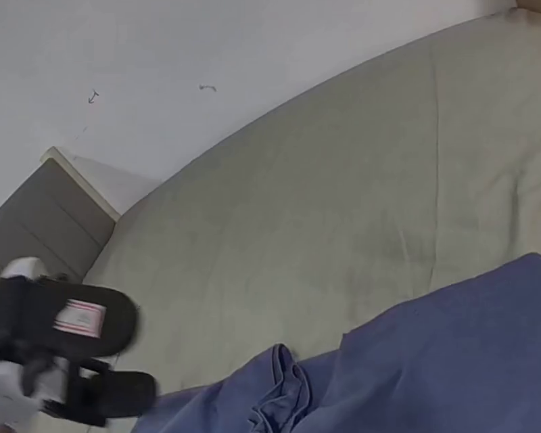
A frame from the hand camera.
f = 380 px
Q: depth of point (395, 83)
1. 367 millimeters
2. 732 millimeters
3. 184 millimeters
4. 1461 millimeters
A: 2. 732 millimeters
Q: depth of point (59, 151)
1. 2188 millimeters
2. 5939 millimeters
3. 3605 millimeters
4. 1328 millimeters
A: 4. 1328 millimeters
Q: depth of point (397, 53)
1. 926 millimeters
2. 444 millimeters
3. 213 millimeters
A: 1. 926 millimeters
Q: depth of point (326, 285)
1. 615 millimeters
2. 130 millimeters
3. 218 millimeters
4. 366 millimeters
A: 4. 366 millimeters
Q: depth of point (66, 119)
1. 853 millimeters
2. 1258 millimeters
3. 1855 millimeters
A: 2. 1258 millimeters
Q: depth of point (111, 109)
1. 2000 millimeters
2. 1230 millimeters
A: 2. 1230 millimeters
